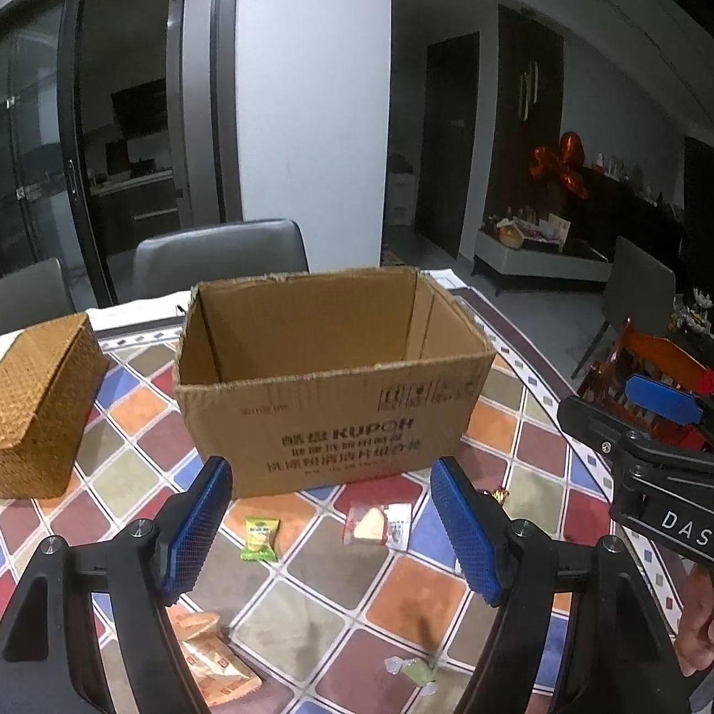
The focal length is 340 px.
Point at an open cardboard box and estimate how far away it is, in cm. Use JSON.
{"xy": [329, 395], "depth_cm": 21.9}
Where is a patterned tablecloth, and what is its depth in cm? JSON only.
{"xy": [148, 439], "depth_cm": 34.5}
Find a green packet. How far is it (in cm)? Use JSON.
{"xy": [259, 539], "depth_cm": 25.4}
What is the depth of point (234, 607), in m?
0.22
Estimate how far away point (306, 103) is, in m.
0.96
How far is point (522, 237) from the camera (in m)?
1.88
